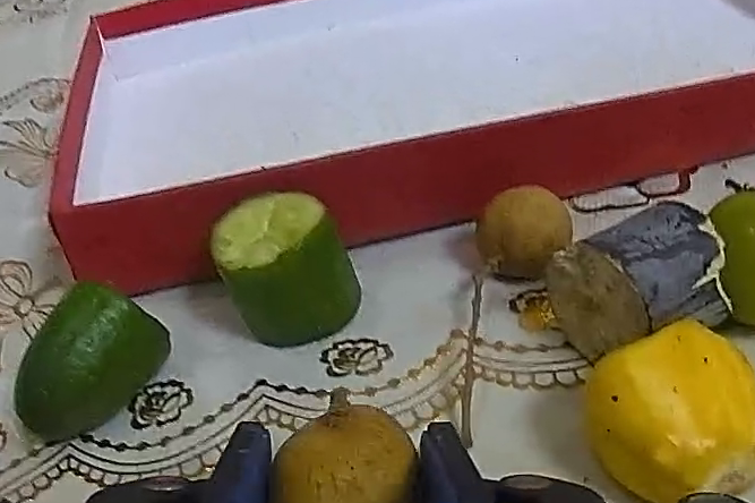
To put a marker next to the dark-skinned cut log on the side nearest the brown round fruit at pixel (x=346, y=485), should it go on the right or left of the dark-skinned cut log in the photo?
A: right
B: left
=> B
Would the green cut cylinder at pixel (x=286, y=269) need a longer hook than the brown round fruit at pixel (x=346, y=485) to pull it in to the camera?
A: yes
B: no
=> A
After rotating the picture half a turn, is the green cut cylinder at pixel (x=286, y=269) on the left or right of the dark-skinned cut log?
A: left
B: right
=> B
